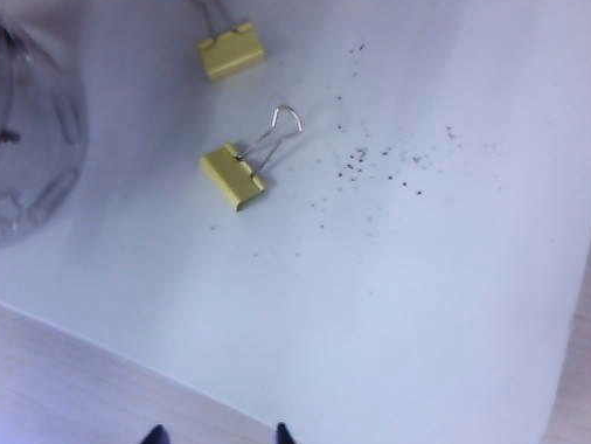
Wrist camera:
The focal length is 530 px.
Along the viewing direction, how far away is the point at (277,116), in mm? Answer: 229 millimetres
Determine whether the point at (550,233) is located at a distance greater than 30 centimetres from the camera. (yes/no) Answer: No
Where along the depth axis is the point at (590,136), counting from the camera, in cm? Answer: 22.4 centimetres
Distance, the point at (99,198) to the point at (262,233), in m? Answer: 0.072 metres
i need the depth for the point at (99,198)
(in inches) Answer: 8.9 inches
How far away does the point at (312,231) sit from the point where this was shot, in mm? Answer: 223 millimetres
